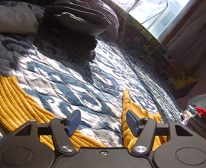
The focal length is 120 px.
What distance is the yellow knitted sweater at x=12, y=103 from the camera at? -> Roughly 5.2 inches from the viewpoint.
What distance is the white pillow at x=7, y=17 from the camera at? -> Roughly 7.8 inches from the viewpoint.
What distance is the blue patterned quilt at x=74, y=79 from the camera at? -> Roughly 11.4 inches from the viewpoint.
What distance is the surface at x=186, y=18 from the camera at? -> Roughly 55.6 inches from the viewpoint.
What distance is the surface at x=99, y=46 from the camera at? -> Roughly 29.7 inches from the viewpoint.
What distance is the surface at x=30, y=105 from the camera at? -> Roughly 6.0 inches from the viewpoint.
